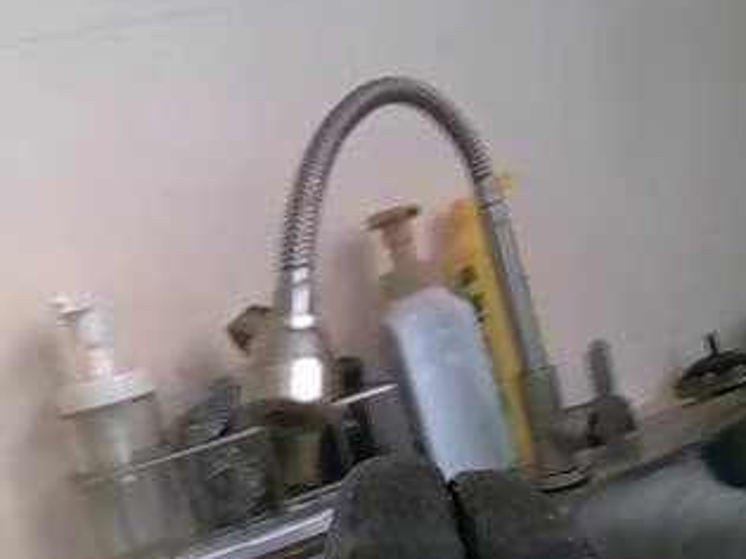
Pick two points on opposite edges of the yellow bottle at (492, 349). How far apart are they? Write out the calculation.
Actual span ≈ 18.4 cm
Endpoints: (452, 206), (526, 466)
Span in the image = √((526 − 452)² + (466 − 206)²) = 270 px
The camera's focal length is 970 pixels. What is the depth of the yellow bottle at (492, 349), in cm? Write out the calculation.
Distance = focal length × actual span ÷ span in the image = 970 × 18.4 ÷ 270 = 66.1 cm
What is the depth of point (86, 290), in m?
0.583
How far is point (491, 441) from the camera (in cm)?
61.3
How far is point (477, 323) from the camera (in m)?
0.613
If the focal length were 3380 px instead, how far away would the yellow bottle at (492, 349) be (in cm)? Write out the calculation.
Distance = focal length × actual span ÷ span in the image = 3380 × 18.4 ÷ 270 = 230.3 cm
